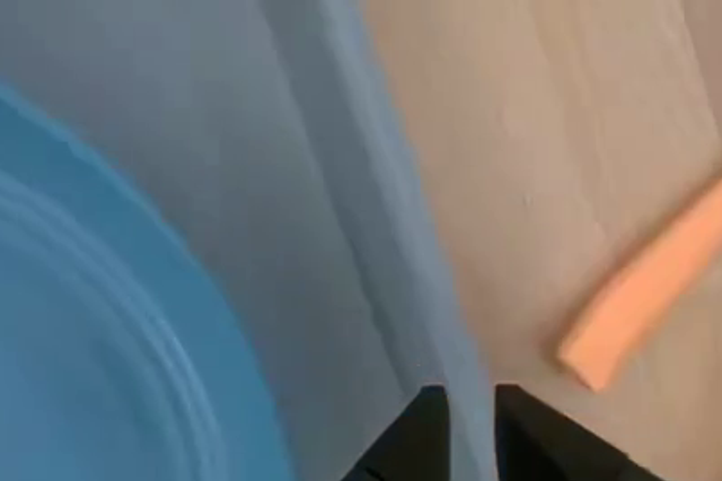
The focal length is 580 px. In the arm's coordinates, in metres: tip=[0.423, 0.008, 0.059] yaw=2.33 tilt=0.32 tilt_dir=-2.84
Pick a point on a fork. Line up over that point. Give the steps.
Fork: pixel (690, 227)
Going straight down, the gripper lands at: (428, 361)
Offset right in the image ≈ 0.089 m
Offset up in the image ≈ 0.041 m
Image right, in the arm's axes = (cos(yaw), sin(yaw)) = (cos(2.33), sin(2.33)) = (-0.688, 0.725)
Image up, in the arm's axes = (-sin(yaw), cos(yaw)) = (-0.725, -0.688)
Move = offset right × image right + offset up × image up = 0.089 × (-0.688, 0.725) + 0.041 × (-0.725, -0.688) = (-0.091, 0.036) m
Target = tip + move = (0.423, 0.008) + (-0.091, 0.036) = (0.332, 0.044) m
Distance to move = √((-0.091)² + 0.036²) = 0.098 m
Lined up before the move (within 0.02 m)? 0.098 ≥ 0.02, so no
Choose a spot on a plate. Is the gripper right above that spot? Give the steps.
Plate: pixel (8, 352)
Going straight down, the gripper lands at: (428, 361)
Offset right in the image ≈ -0.119 m
Offset up in the image ≈ 0.003 m
Image right, in the arm's axes = (cos(yaw), sin(yaw)) = (cos(2.33), sin(2.33)) = (-0.688, 0.725)
Image up, in the arm's axes = (-sin(yaw), cos(yaw)) = (-0.725, -0.688)
Move = offset right × image right + offset up × image up = -0.119 × (-0.688, 0.725) + 0.003 × (-0.725, -0.688) = (0.080, -0.088) m
Target = tip + move = (0.423, 0.008) + (0.080, -0.088) = (0.503, -0.080) m
Distance to move = √(0.080² + (-0.088)²) = 0.119 m
Lined up (within 0.02 m)? 0.119 ≥ 0.02, so no
